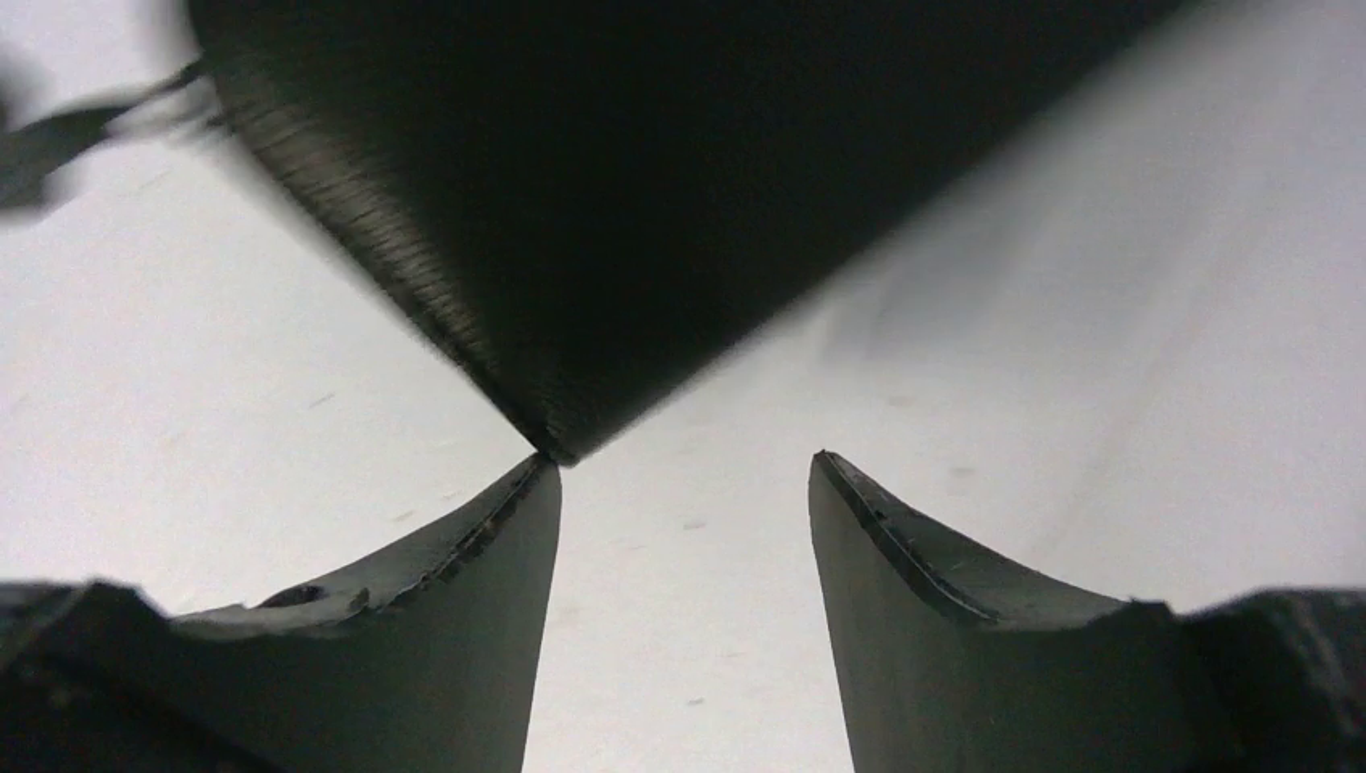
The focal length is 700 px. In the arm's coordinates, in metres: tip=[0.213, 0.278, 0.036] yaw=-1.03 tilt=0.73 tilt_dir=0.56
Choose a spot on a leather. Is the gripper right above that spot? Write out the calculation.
Leather: pixel (646, 105)
Going straight down, the gripper lands at: (688, 443)
Offset right in the image ≈ -0.007 m
Offset up in the image ≈ 0.073 m
Image right, in the arm's axes = (cos(yaw), sin(yaw)) = (cos(-1.03), sin(-1.03)) = (0.515, -0.857)
Image up, in the arm's axes = (-sin(yaw), cos(yaw)) = (0.857, 0.515)
Move = offset right · image right + offset up · image up = -0.007 · (0.515, -0.857) + 0.073 · (0.857, 0.515) = (0.059, 0.044) m
Goal = tip + move = (0.213, 0.278) + (0.059, 0.044) = (0.272, 0.322) m
Distance to move = √(0.059² + 0.044²) = 0.074 m
Lined up (within 0.02 m)? 0.074 ≥ 0.02, so no
